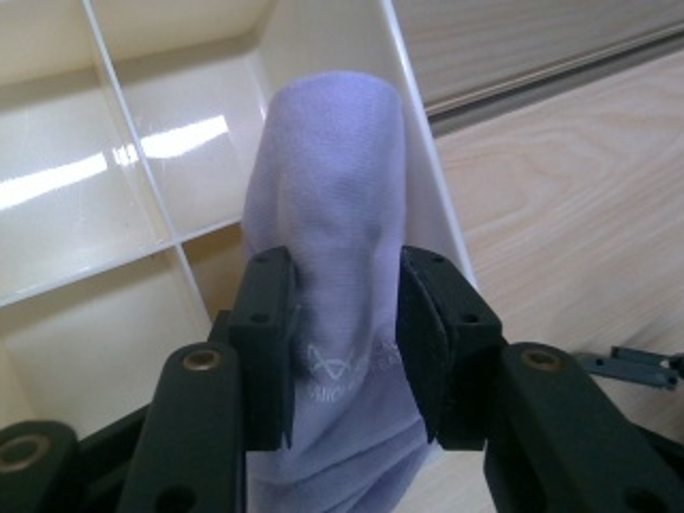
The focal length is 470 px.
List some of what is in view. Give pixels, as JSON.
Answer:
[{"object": "lilac cloth", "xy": [334, 204]}]

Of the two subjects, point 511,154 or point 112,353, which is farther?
point 511,154

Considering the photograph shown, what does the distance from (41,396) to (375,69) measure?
0.457ft

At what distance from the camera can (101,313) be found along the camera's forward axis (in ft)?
0.479

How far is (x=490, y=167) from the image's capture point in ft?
0.714

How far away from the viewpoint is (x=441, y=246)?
4.03 inches

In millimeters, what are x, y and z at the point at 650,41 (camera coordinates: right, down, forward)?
(165, -116, 263)

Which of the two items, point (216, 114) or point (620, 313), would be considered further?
point (620, 313)

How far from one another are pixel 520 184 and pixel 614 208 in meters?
0.065

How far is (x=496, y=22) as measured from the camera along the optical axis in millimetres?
218

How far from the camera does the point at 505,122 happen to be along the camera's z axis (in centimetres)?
22.1

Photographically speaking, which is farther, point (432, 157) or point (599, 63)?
point (599, 63)

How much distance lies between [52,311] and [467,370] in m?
0.128

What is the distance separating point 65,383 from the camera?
14.2 cm

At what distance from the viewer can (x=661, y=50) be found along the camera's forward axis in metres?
0.267

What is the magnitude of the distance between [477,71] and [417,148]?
136 millimetres

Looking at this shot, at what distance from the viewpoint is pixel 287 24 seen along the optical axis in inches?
5.72

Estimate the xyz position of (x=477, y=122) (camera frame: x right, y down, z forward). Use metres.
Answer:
(0.060, -0.060, 0.214)
